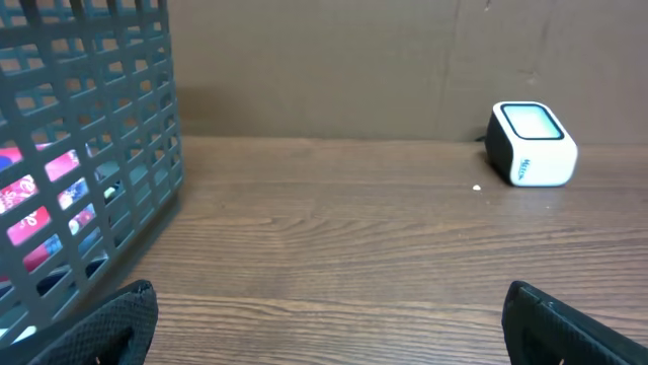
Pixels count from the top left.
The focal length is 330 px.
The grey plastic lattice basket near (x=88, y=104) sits 23.2 cm from the gripper's fingertips.
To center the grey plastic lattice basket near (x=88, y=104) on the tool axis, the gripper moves 16.7 cm to the left and 2.1 cm up.
